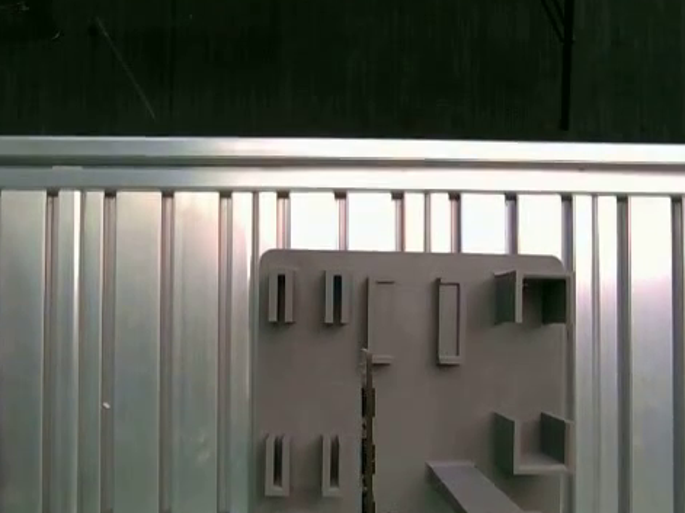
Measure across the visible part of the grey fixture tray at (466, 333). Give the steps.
Actual size ≈ 20.3 cm
Opposite edges: (255, 416), (570, 423)
Apparent size = √((570 − 255)² + (423 − 416)²) = 315 px
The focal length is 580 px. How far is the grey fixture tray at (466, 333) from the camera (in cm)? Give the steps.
Distance from the camera = focal length × actual size / apparent size = 580 × 20.3 / 315 = 37.4 cm
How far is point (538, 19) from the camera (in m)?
1.240
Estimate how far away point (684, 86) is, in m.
1.248
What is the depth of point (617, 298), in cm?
40.2
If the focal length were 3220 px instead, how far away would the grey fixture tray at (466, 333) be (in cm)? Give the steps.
Distance from the camera = focal length × actual size / apparent size = 3220 × 20.3 / 315 = 207.5 cm
